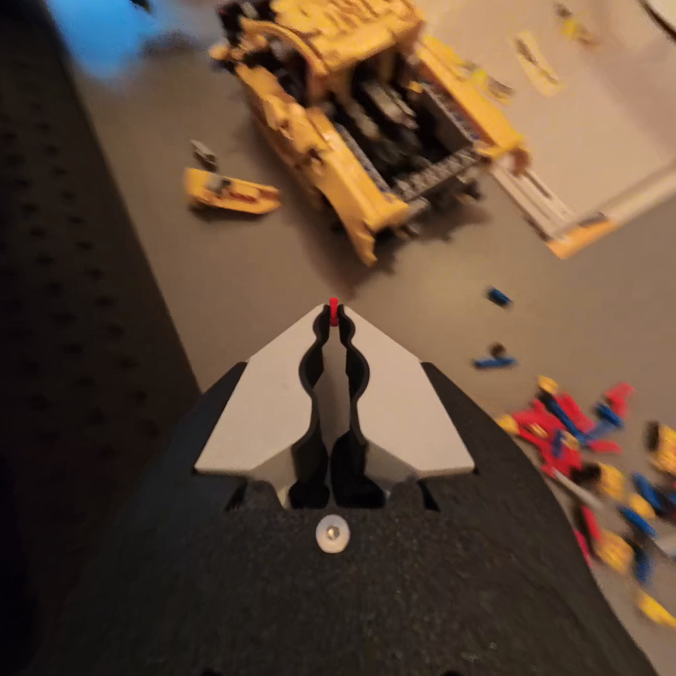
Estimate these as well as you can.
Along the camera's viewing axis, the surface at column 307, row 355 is 0.098m out.
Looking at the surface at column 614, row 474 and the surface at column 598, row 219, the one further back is the surface at column 598, row 219.
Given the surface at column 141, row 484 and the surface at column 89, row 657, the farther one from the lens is the surface at column 141, row 484.
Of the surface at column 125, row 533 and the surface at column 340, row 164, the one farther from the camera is the surface at column 340, row 164.
